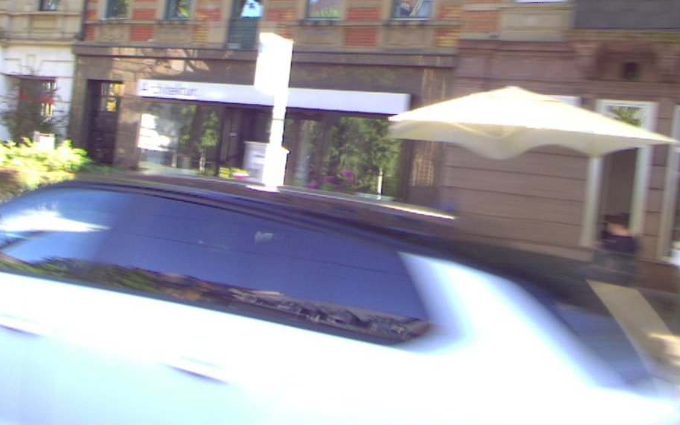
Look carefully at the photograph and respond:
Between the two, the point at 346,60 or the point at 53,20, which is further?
the point at 53,20

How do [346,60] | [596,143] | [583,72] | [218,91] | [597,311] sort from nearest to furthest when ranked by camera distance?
1. [597,311]
2. [596,143]
3. [583,72]
4. [346,60]
5. [218,91]

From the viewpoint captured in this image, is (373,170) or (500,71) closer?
(500,71)

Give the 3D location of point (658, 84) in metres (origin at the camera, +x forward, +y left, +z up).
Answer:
(14.30, -5.90, 2.31)

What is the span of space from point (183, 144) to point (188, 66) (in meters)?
3.61

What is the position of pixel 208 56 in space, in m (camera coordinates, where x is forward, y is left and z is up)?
(18.78, 3.43, 3.87)

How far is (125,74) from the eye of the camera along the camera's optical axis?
66.6 feet

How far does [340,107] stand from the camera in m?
16.7

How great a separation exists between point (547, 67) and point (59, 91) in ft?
45.7

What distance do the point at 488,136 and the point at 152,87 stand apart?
1005cm

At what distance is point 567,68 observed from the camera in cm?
1507

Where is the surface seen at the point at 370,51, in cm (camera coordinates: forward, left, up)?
(1708, -67, 358)

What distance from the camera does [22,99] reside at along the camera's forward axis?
23.2m

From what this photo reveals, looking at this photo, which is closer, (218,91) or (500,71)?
(500,71)

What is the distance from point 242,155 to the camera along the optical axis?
18706 mm

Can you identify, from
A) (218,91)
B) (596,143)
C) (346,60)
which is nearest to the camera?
(596,143)

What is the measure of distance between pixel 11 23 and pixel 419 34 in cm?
1361

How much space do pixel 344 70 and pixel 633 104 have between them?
6185mm

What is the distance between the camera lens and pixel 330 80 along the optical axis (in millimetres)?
17440

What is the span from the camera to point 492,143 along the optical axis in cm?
1433

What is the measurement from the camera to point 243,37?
61.6ft

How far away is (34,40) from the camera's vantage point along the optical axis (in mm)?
21748

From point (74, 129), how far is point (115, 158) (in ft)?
6.13
